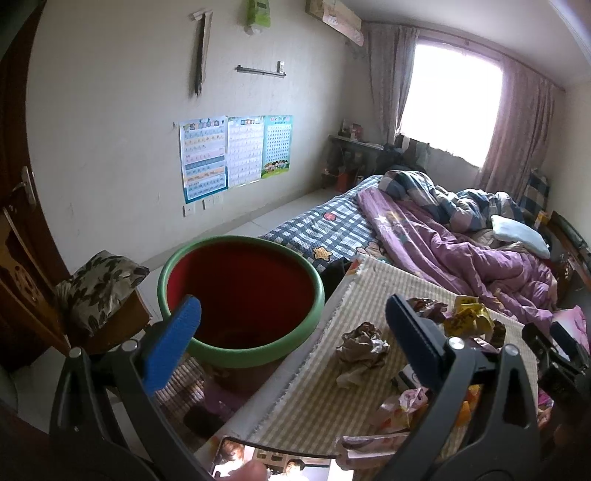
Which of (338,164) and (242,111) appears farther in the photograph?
(338,164)

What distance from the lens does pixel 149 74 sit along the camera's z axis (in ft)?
2.77

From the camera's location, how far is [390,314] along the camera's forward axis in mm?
93

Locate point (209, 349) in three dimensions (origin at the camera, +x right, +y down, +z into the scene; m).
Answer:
(-0.095, 0.133, 0.221)

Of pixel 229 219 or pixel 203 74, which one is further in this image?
pixel 229 219

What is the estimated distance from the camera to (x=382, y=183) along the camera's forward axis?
1644 millimetres

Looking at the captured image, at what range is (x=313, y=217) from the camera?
1.28 m

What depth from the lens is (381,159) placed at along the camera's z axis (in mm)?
2462

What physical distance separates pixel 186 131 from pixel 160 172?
0.31 metres

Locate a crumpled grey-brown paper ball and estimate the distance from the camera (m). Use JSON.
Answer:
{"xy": [362, 348], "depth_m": 0.259}

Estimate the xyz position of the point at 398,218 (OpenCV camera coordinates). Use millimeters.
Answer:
(656, -86, 1333)

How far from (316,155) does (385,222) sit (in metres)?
1.60

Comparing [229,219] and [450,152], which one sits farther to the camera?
[450,152]

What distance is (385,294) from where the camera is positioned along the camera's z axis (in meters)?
0.40

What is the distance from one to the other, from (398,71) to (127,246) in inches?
126.30

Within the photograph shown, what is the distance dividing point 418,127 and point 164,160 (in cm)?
274.7

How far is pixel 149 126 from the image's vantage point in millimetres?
1017

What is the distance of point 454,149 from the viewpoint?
7.008ft
